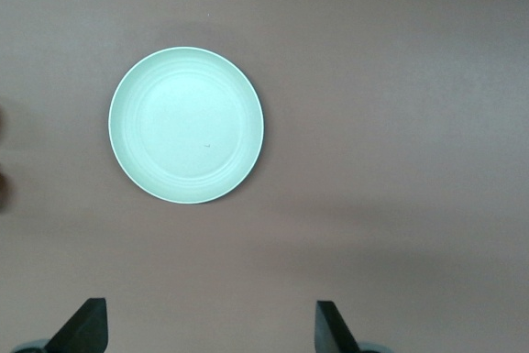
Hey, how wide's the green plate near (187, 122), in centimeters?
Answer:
22.6 cm.
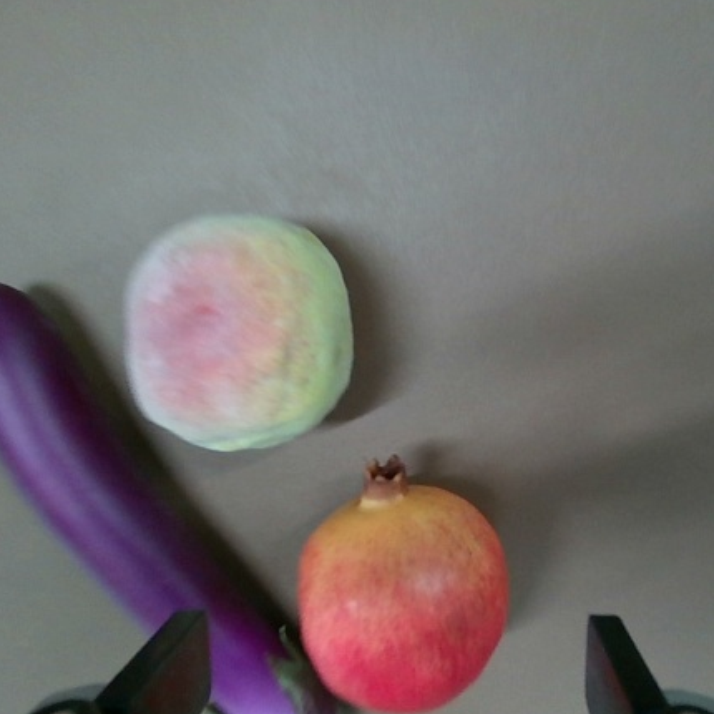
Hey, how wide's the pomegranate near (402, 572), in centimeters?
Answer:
7.2 cm.
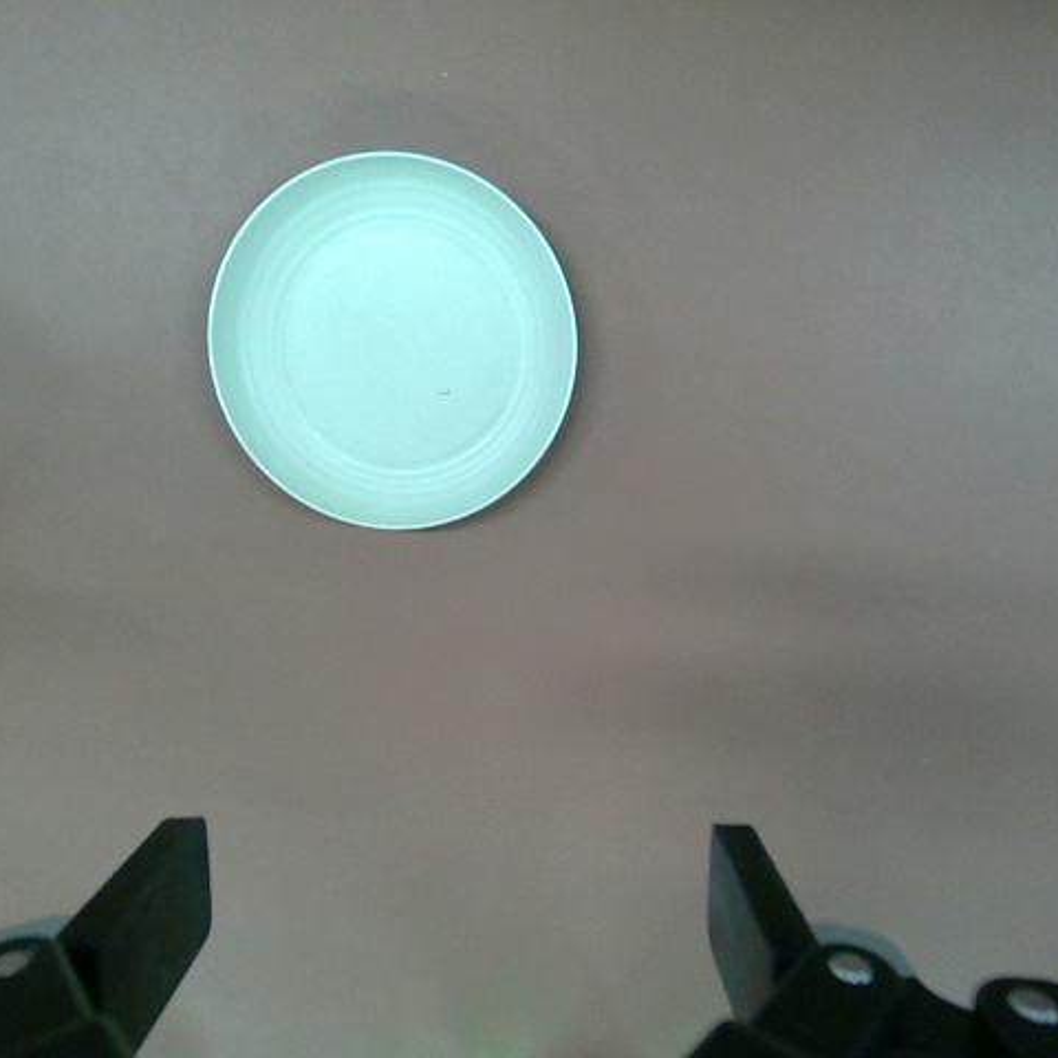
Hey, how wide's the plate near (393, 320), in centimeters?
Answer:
22.6 cm.
